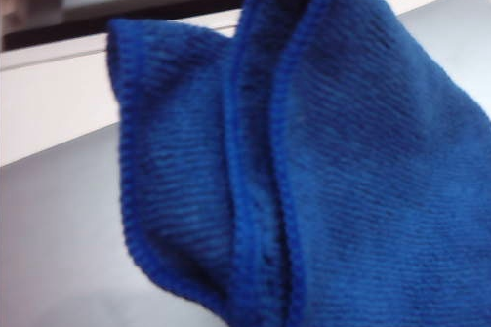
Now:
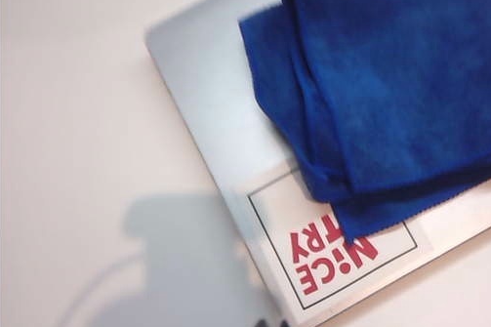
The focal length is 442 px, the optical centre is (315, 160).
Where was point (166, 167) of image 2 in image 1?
out of view
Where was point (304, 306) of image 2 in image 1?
out of view
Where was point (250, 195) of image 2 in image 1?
out of view
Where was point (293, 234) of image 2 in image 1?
out of view
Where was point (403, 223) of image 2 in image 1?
out of view
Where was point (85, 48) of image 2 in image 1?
out of view
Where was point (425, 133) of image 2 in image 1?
out of view
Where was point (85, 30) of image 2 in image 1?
out of view
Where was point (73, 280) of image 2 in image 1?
out of view
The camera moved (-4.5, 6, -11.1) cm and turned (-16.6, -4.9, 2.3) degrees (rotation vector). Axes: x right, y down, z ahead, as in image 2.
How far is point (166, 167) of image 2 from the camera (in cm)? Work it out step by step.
Same point in image 1: out of view, so can't triangulate
Estimated depth: about 30.9 cm
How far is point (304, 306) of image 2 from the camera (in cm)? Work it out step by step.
Same point in image 1: out of view, so can't triangulate
Estimated depth: about 25.9 cm
